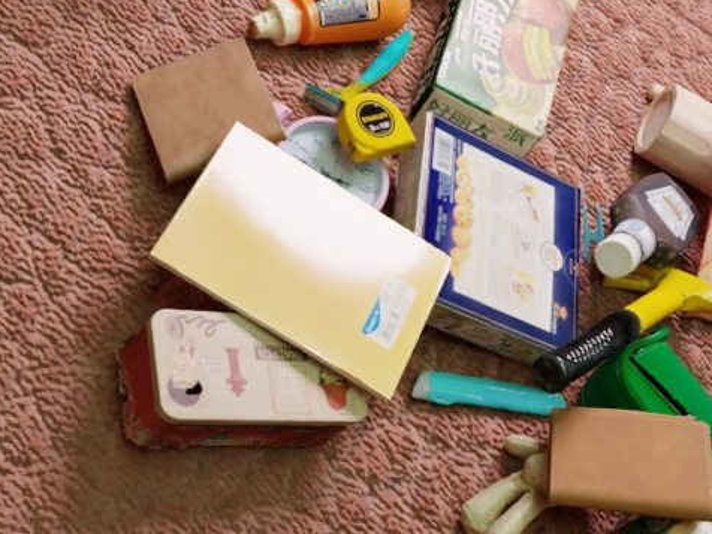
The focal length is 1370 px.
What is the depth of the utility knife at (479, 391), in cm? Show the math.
Edges: (413, 385), (566, 405)
Real size across the line of sight: about 13.0 cm
Size in the image = sqrt((566 - 413)^2 + (405 - 385)^2) = 154 px
Distance = focal length * real size / size in the image = 1370 * 13.0 / 154 = 115.6 cm
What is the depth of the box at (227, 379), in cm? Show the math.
Edges: (121, 401), (366, 398)
Real size across the line of sight: about 18.2 cm
Size in the image = sqrt((366 - 121)^2 + (401 - 398)^2) = 245 px
Distance = focal length * real size / size in the image = 1370 * 18.2 / 245 = 101.8 cm
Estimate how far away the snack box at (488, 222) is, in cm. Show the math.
Edges: (426, 111), (530, 363)
Real size across the line of sight: about 23.7 cm
Size in the image = sqrt((530 - 426)^2 + (363 - 111)^2) = 273 px
Distance = focal length * real size / size in the image = 1370 * 23.7 / 273 = 118.9 cm
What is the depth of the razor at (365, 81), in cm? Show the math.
Edges: (304, 98), (414, 36)
Real size across the line of sight: about 11.4 cm
Size in the image = sqrt((414 - 304)^2 + (98 - 36)^2) = 126 px
Distance = focal length * real size / size in the image = 1370 * 11.4 / 126 = 124.0 cm
